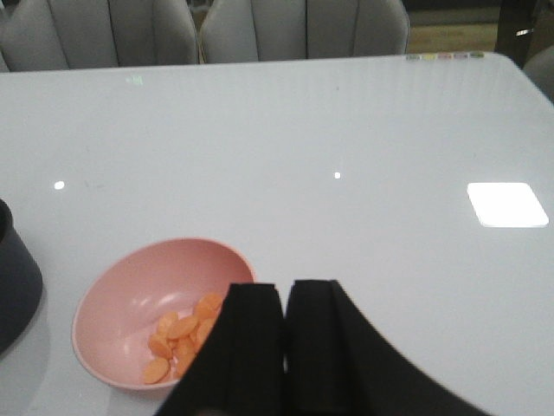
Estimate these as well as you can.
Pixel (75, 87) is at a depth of 791mm.
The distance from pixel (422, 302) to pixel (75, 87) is 713mm.
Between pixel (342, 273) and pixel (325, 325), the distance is 309mm.
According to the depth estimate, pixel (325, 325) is 95mm from the camera.
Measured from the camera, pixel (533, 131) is 556mm away.
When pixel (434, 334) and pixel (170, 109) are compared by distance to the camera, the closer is pixel (434, 334).
